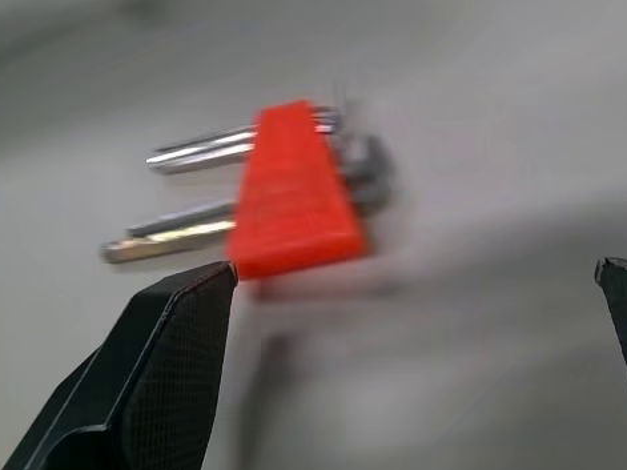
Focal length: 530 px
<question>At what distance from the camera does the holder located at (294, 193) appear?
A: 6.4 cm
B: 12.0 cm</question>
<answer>B</answer>
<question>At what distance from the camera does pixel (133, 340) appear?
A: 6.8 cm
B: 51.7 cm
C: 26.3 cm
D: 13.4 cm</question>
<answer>A</answer>
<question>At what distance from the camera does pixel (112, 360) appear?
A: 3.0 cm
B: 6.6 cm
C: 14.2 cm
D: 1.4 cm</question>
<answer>B</answer>
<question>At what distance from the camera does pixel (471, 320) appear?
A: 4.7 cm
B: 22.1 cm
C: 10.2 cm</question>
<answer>C</answer>
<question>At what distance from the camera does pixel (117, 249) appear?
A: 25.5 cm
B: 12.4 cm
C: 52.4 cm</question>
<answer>B</answer>
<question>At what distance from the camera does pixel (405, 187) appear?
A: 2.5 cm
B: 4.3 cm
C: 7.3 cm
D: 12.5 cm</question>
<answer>D</answer>
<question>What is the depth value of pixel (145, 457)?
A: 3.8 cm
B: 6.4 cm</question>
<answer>B</answer>
